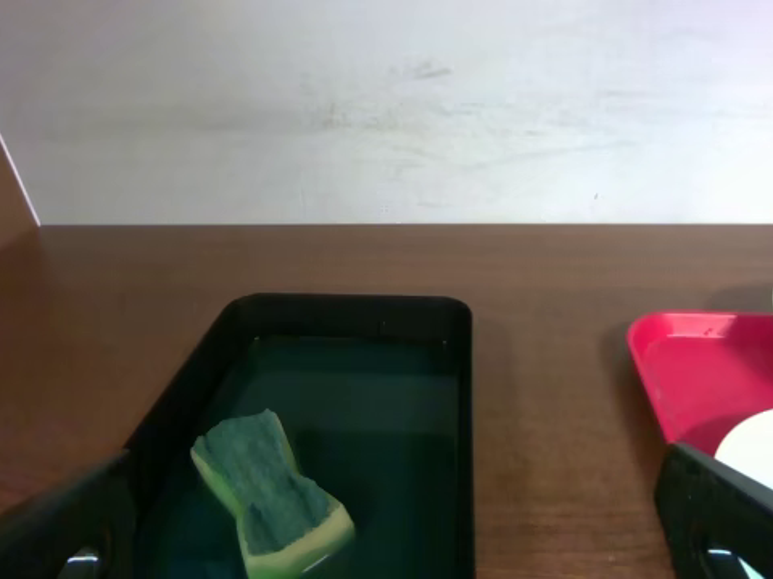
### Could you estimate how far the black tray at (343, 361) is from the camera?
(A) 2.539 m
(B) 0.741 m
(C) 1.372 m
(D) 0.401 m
(D) 0.401 m

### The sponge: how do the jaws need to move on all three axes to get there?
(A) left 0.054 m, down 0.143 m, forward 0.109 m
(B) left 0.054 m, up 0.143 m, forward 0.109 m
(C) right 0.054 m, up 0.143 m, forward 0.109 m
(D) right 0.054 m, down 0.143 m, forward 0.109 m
(A) left 0.054 m, down 0.143 m, forward 0.109 m

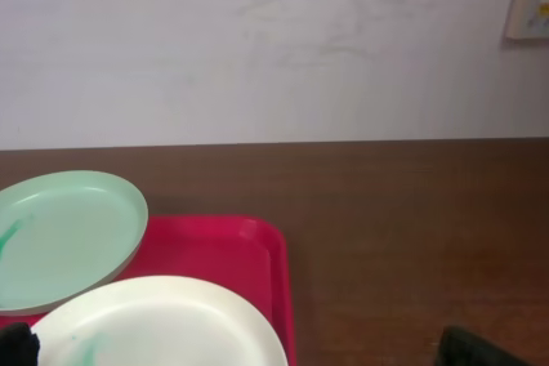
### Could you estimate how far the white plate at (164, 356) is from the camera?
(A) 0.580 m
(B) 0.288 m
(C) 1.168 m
(B) 0.288 m

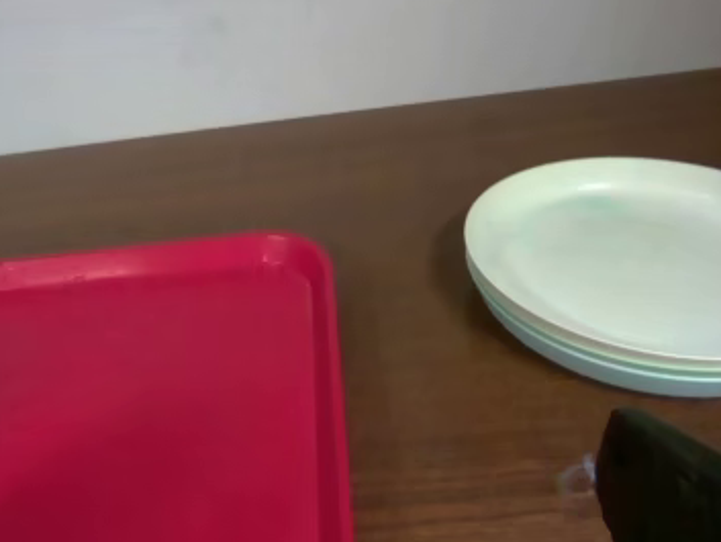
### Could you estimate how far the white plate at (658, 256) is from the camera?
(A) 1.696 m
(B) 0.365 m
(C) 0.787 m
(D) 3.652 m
(B) 0.365 m

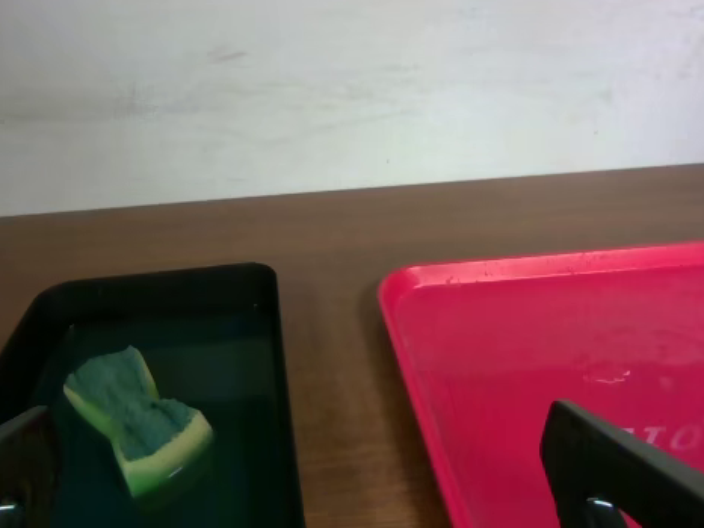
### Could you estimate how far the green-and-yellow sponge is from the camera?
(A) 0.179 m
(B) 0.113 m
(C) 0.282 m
(C) 0.282 m

